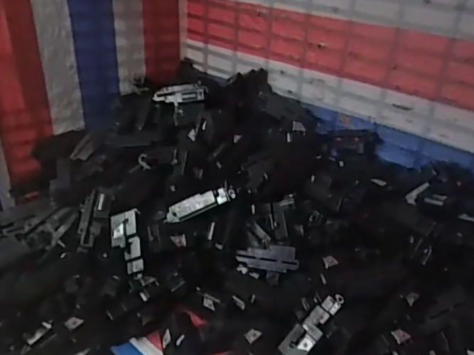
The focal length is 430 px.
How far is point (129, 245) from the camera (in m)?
0.583
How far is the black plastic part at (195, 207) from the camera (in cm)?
60.9
